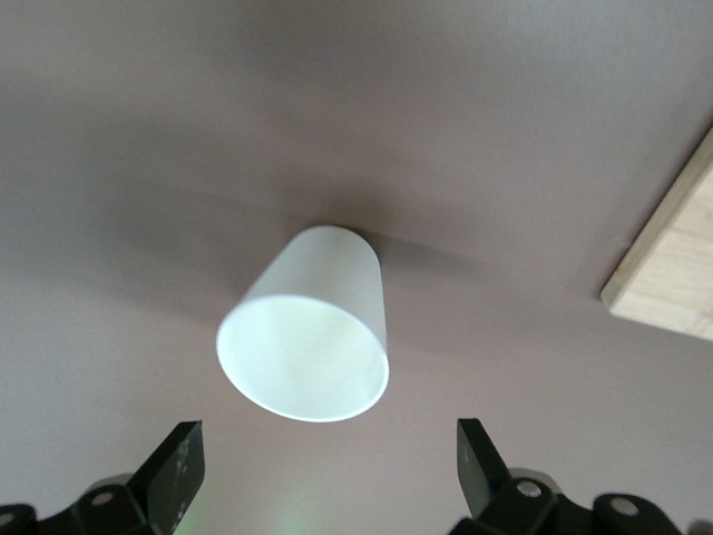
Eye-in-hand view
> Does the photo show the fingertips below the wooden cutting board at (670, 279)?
yes
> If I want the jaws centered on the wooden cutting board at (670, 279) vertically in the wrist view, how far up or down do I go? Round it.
up: 5 centimetres
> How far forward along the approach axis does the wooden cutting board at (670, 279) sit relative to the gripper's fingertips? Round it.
approx. 6 centimetres
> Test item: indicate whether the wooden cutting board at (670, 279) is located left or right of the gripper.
right
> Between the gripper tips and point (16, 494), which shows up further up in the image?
the gripper tips
